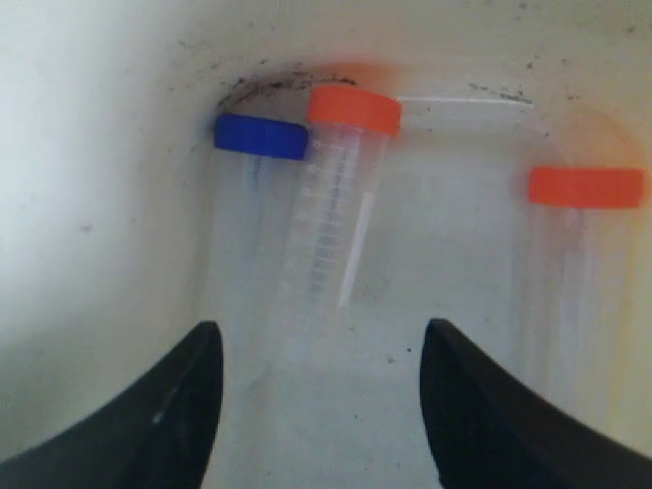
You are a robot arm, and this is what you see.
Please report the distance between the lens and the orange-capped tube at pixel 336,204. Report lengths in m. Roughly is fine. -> 0.20
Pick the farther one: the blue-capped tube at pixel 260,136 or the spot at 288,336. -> spot at 288,336
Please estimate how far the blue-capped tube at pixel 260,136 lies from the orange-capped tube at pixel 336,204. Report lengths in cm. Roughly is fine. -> 4
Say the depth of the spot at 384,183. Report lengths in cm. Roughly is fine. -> 20
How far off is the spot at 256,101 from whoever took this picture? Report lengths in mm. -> 194
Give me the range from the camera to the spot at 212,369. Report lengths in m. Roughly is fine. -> 0.11
